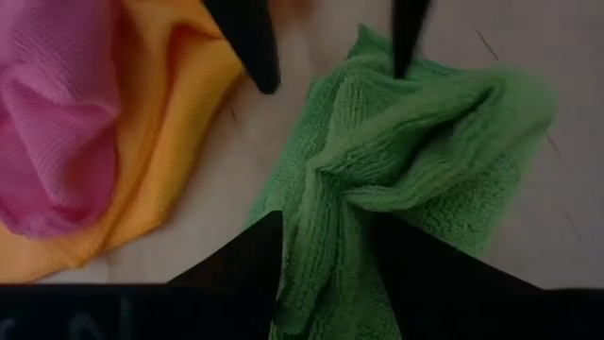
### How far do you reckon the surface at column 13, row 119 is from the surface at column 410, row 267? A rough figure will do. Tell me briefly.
roughly 0.17 m

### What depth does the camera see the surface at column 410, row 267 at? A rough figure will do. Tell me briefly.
Roughly 0.08 m from the viewpoint.

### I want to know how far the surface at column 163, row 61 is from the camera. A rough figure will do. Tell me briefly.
0.14 m or so.

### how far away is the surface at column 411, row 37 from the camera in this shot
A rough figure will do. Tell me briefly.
Roughly 0.08 m.

